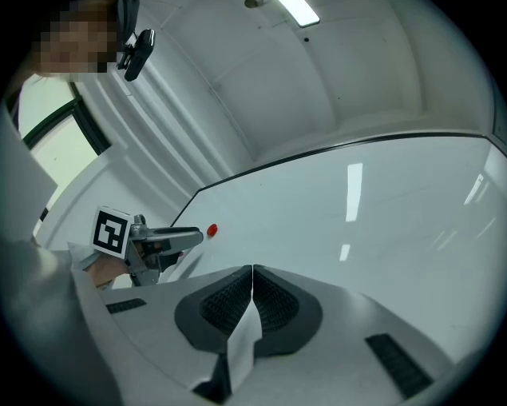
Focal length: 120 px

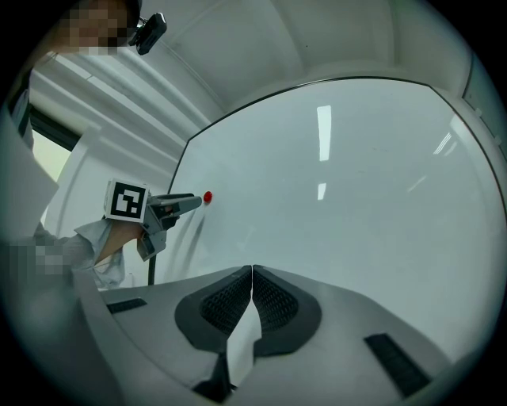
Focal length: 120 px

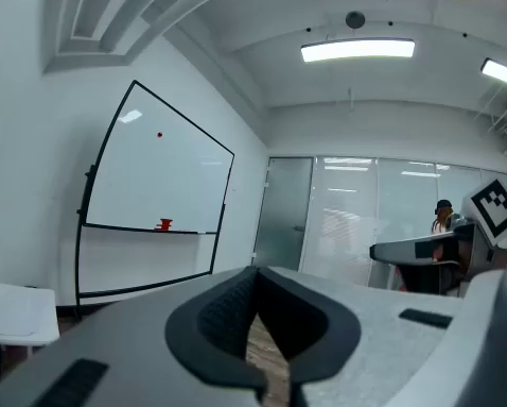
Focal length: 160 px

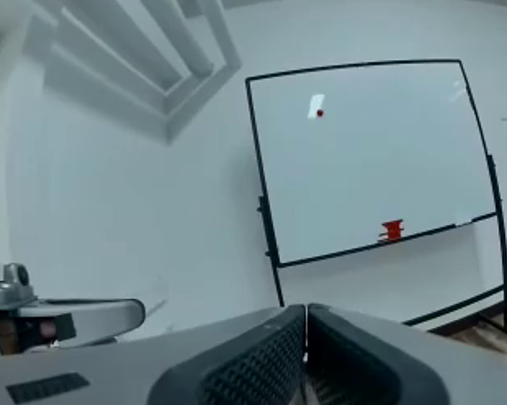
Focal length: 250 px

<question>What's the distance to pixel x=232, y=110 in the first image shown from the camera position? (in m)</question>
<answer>1.5</answer>
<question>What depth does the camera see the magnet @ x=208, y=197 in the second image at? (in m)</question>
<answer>0.3</answer>
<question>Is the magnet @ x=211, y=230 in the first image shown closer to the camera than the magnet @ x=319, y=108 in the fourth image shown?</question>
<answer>Yep.</answer>
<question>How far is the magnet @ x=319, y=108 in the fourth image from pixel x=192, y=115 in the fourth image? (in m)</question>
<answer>0.8</answer>
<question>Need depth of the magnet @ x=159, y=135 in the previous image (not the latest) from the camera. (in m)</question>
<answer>1.0</answer>
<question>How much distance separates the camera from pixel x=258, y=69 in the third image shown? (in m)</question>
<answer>2.2</answer>
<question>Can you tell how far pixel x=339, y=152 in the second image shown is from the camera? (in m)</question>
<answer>0.2</answer>
